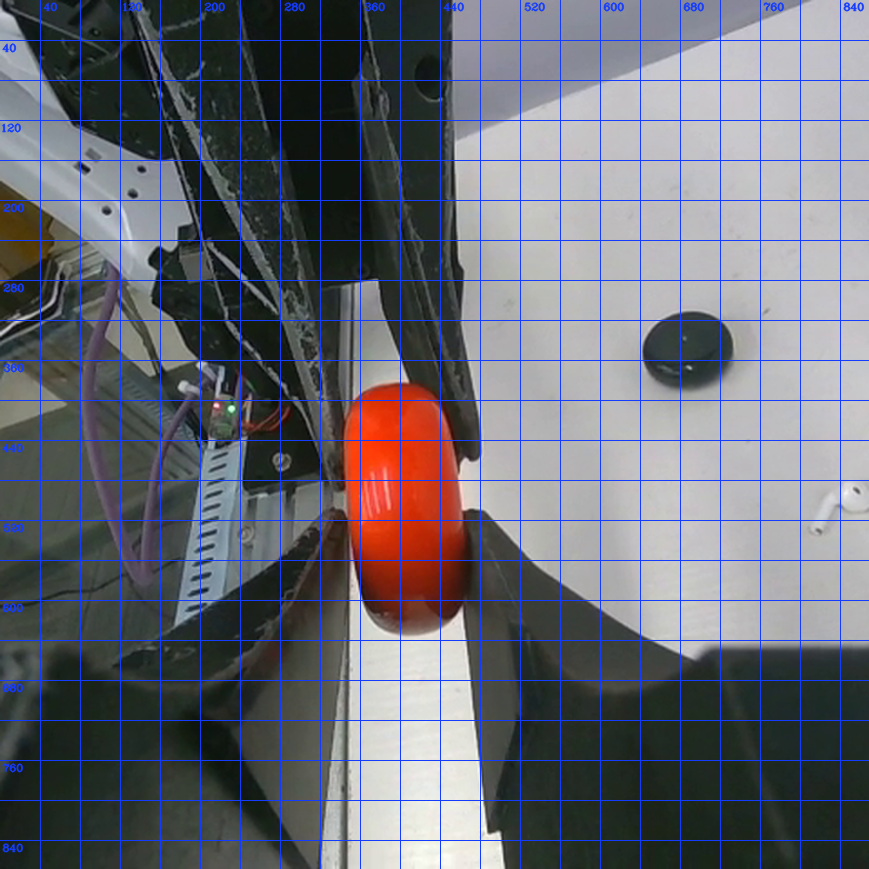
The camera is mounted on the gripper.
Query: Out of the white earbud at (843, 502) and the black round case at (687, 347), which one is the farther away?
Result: black round case
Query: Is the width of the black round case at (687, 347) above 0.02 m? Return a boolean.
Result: True
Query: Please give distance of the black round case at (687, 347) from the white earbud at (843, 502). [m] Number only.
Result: 0.117
